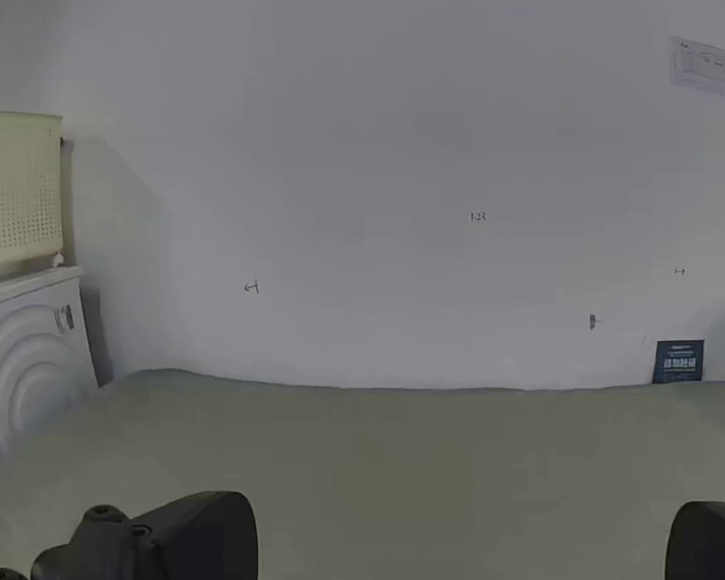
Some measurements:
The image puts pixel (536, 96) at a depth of 99.3 cm.
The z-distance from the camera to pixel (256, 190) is 118.0 cm.
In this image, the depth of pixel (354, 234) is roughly 114.8 cm.
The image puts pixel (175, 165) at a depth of 121.9 cm.
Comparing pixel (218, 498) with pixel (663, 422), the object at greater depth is pixel (663, 422).
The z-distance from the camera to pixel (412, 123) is 106.8 cm.
